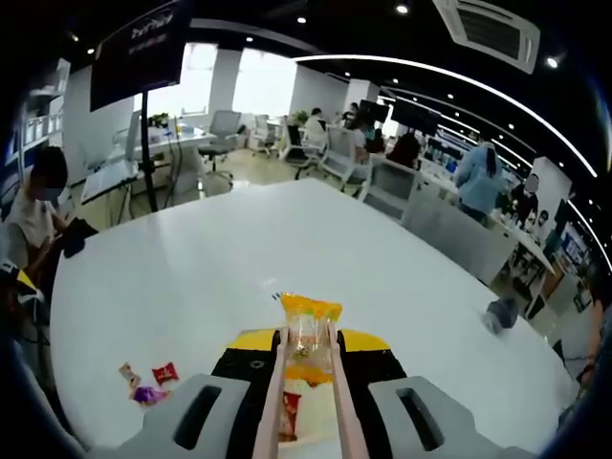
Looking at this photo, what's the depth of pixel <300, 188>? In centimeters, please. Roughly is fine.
~88 centimeters

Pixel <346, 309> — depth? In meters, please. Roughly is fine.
~0.40 meters

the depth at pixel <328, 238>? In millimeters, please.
~598 millimeters

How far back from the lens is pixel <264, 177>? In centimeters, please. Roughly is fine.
~301 centimeters

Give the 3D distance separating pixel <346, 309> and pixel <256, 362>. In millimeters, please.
~358 millimeters

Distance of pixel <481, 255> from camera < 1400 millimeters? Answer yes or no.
yes

